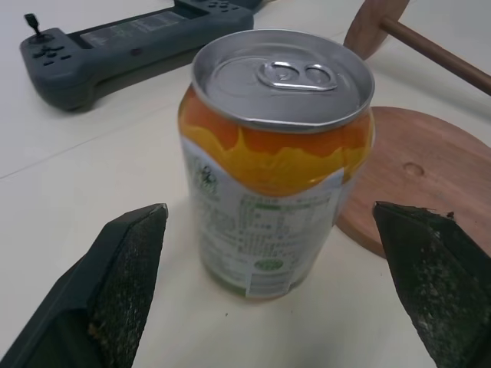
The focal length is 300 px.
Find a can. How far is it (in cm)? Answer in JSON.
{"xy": [277, 128], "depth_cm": 8.1}
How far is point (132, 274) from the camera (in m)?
0.072
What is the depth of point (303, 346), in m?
0.145
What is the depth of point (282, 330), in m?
0.150
